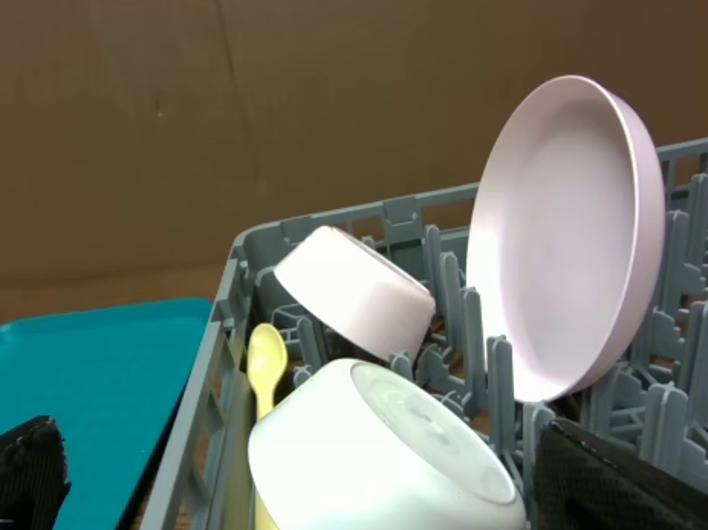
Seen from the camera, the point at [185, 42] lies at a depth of 53 cm.
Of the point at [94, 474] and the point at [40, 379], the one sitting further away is the point at [40, 379].
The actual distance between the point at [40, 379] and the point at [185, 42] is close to 39 cm.
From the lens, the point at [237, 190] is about 61 cm away.
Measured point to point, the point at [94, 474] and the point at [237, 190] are 37 cm apart.
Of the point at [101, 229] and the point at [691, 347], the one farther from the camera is the point at [101, 229].
